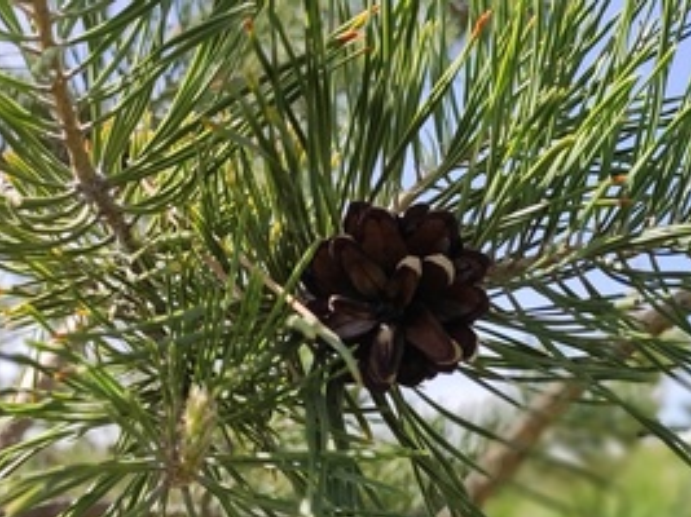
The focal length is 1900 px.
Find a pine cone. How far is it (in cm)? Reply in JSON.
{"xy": [399, 293], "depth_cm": 49.8}
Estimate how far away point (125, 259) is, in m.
0.503
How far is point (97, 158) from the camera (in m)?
0.501
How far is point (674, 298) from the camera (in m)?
0.535
